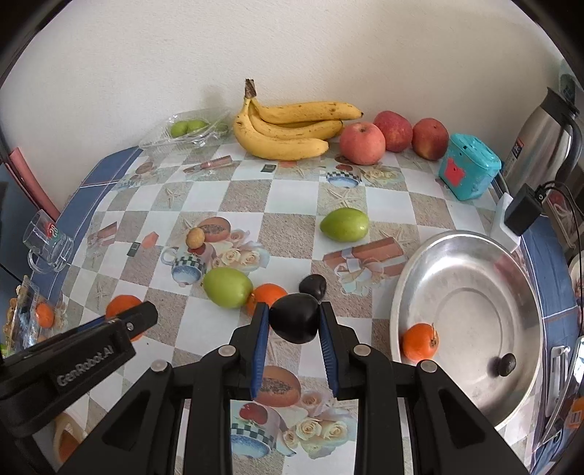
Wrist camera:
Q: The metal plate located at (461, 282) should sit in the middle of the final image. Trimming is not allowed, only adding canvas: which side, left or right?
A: right
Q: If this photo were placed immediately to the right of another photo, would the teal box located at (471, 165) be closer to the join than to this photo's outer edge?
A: no
